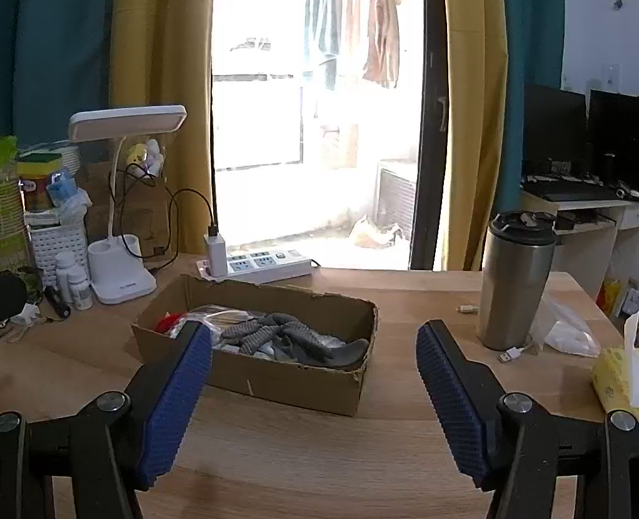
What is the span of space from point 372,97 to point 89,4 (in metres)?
1.395

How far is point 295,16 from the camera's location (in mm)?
1489

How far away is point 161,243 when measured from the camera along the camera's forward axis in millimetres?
677

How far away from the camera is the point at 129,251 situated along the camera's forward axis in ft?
1.862

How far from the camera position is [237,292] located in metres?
0.482

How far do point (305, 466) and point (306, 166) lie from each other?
1823 mm

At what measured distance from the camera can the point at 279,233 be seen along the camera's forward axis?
7.627 ft

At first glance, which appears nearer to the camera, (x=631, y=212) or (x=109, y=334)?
(x=109, y=334)

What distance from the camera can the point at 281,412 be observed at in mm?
373

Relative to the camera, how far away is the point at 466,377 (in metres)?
0.091

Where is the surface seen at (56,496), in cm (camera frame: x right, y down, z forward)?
(-23.0, 22.0, 23.6)

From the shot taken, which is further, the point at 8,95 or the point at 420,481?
the point at 8,95

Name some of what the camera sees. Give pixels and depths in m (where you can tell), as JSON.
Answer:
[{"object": "steel tumbler", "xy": [516, 281], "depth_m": 0.403}, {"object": "yellow tissue pack", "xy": [638, 387]}, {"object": "grey socks", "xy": [281, 334], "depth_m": 0.408}]

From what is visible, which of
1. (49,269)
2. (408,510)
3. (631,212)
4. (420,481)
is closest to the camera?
(408,510)

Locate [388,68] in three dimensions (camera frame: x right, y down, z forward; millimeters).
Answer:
(326, -880, 1615)

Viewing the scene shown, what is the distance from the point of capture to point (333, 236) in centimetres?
232.2

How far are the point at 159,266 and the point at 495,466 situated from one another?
67.8 cm

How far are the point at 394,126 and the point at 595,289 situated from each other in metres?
1.236
